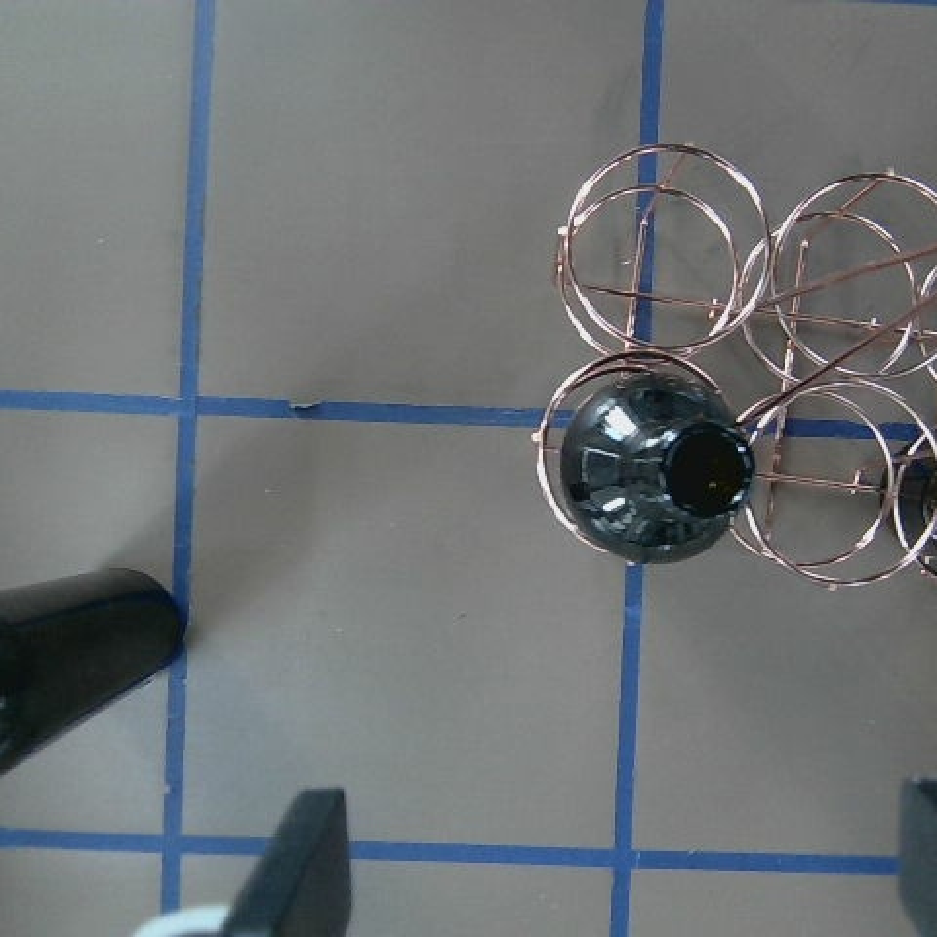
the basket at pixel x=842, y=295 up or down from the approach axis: up
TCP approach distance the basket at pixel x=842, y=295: 33.9 centimeters
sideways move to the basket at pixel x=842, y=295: 14.4 centimeters to the right
